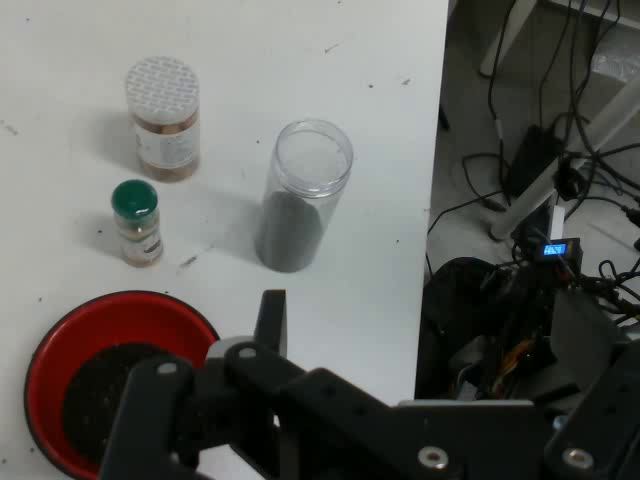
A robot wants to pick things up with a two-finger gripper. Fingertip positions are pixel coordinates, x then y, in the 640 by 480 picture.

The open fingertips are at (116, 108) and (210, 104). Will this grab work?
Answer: Yes

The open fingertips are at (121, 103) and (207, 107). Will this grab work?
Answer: Yes

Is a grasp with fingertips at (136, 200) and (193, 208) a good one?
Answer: No

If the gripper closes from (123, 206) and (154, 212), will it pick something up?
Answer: No

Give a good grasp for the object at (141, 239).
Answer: [[102, 223], [172, 209]]

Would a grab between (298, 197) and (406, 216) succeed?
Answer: No

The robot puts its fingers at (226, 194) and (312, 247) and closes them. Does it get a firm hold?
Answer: No

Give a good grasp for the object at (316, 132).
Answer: [[259, 158], [357, 188]]

